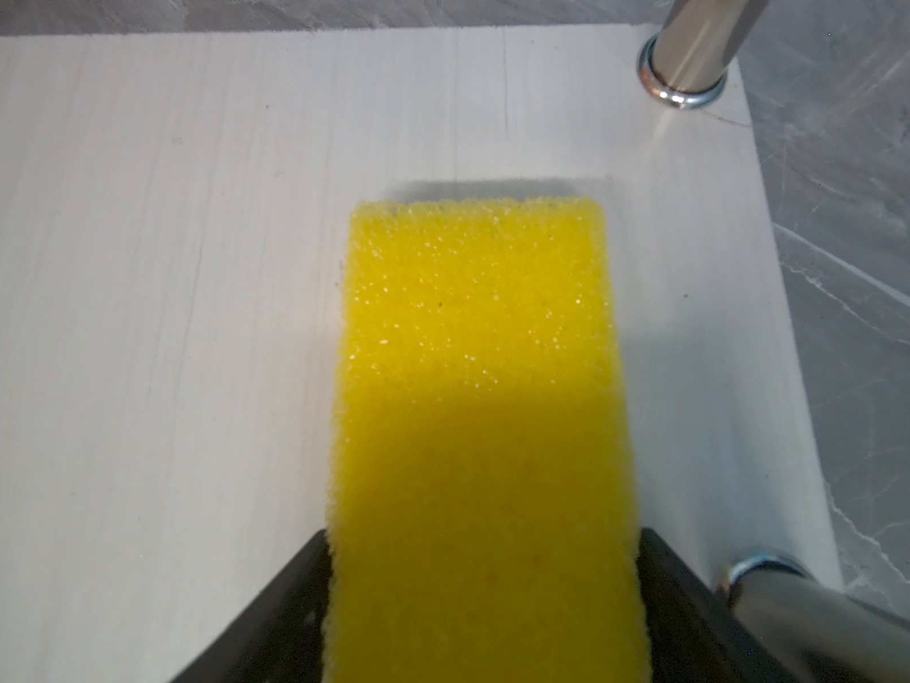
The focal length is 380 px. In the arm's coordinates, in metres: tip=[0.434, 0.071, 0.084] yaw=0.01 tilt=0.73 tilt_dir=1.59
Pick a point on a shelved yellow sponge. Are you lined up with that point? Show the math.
Shelved yellow sponge: at (477, 355)
Going straight down, the gripper lands at: (486, 549)
Error right in the picture ≈ -0.002 m
Error up in the picture ≈ 0.043 m
Picture right, in the arm's axes = (cos(yaw), sin(yaw)) = (cos(0.01), sin(0.01)) = (1.000, 0.010)
Picture up, in the arm's axes = (-sin(yaw), cos(yaw)) = (-0.010, 1.000)
Move = error right × picture right + error up × picture up = -0.002 × (1.000, 0.010) + 0.043 × (-0.010, 1.000) = (-0.002, 0.043) m
New position = tip + move = (0.434, 0.071) + (-0.002, 0.043) = (0.432, 0.114) m
Length of the move = √((-0.002)² + 0.043²) = 0.043 m
Lined up (within 0.02 m)? 0.043 ≥ 0.02, so no
